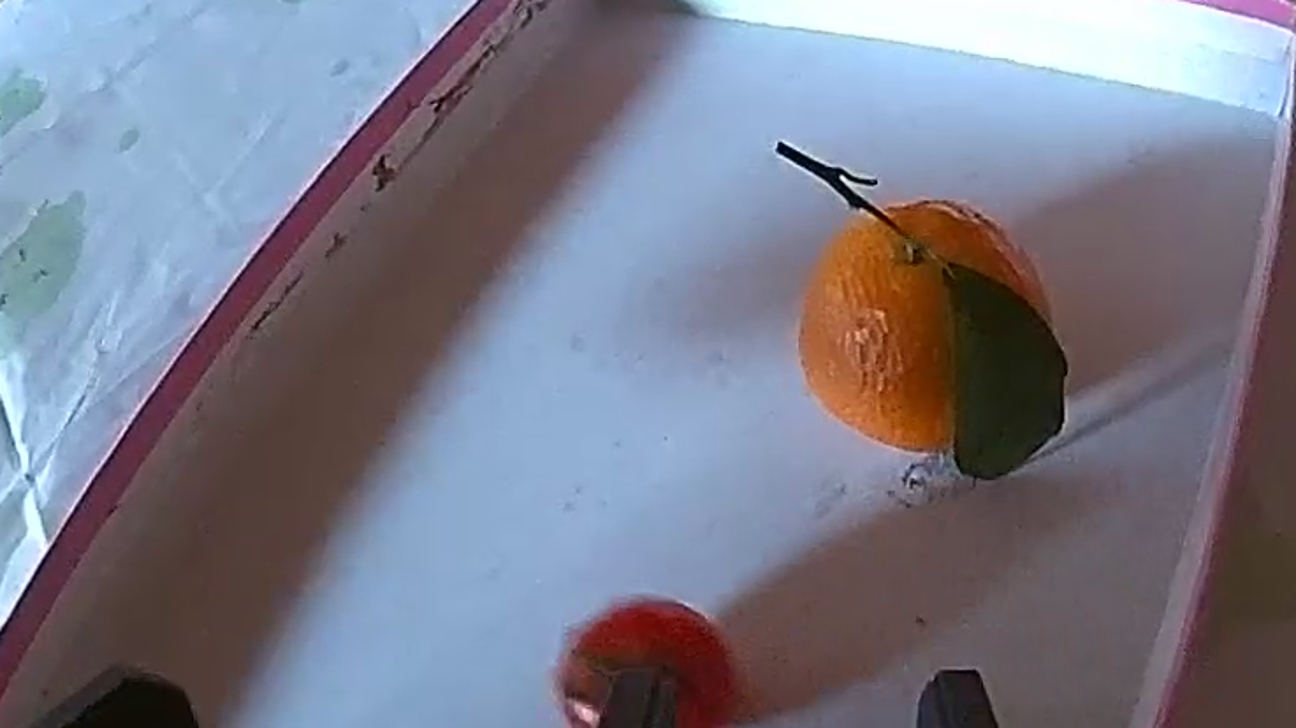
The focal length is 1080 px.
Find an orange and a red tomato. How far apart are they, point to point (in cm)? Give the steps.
Orange: pixel (871, 317), depth ≈ 16.4 cm
Red tomato: pixel (646, 633), depth ≈ 15.8 cm
Offset across the image ≈ 5.8 cm
Depth offset = 16.4 − 15.8 = 0.6 cm
Straight-line distance = √(offset across the image² + depth offset²) = √(5.8² + 0.6²) = 5.8 cm
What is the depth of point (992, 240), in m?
0.17
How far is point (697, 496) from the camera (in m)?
0.19
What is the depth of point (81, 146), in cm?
30.9
